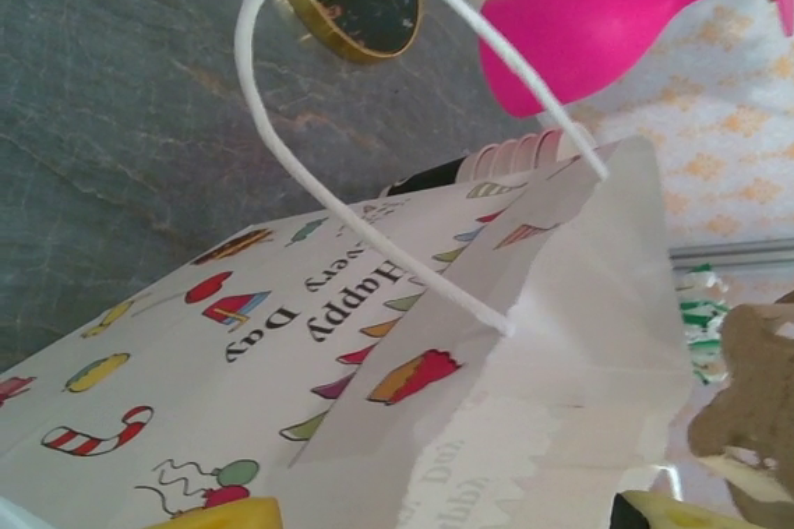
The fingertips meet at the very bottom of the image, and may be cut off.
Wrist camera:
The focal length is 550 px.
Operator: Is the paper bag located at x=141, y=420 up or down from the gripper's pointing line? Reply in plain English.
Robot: In the end effector's frame, the vertical direction toward the paper bag located at x=141, y=420 is down.
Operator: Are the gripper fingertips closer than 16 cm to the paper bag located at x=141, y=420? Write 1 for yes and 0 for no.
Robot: 1
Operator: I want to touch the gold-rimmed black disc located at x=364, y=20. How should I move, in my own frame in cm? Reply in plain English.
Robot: I'd say 6.8 cm left, 9.7 cm up and 43.0 cm forward.
